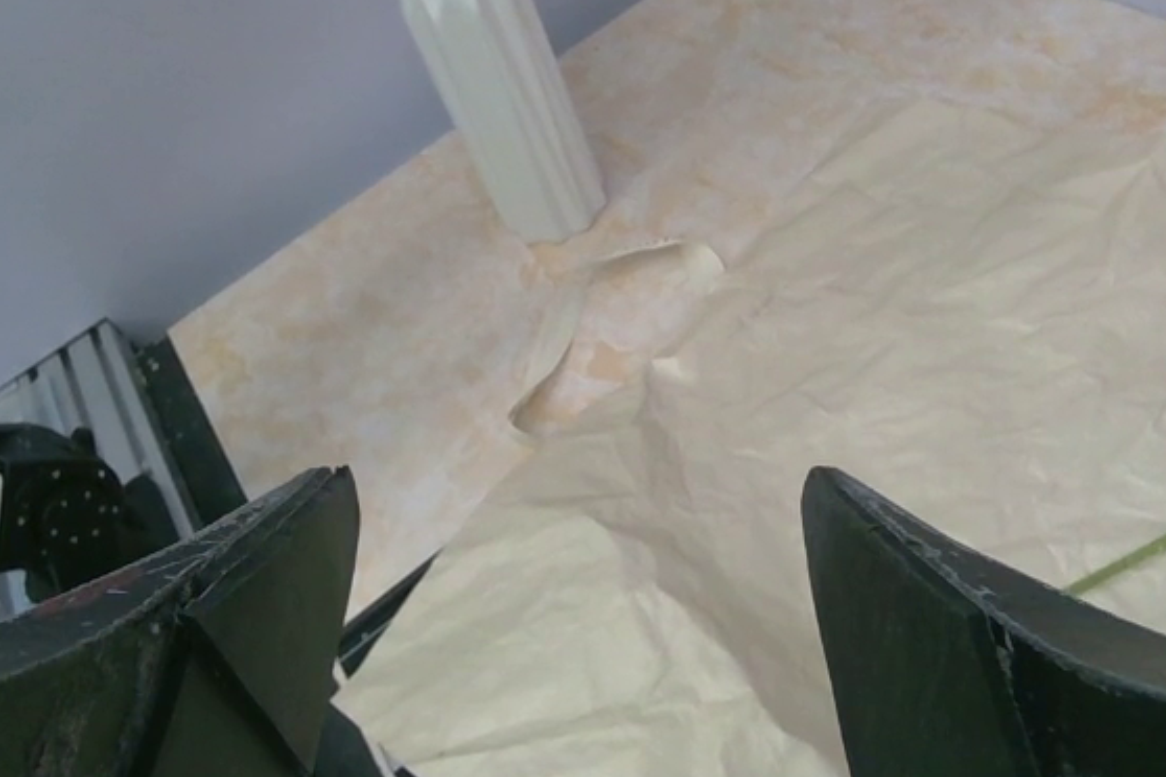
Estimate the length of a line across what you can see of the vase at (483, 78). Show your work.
Physical size ≈ 7.6 cm
Edges: (442, 97), (551, 48)
Size in pixels = √((551 − 442)² + (97 − 48)²) = 120 px
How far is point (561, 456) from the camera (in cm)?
50.8
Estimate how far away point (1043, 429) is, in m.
0.470
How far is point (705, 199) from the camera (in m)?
0.656
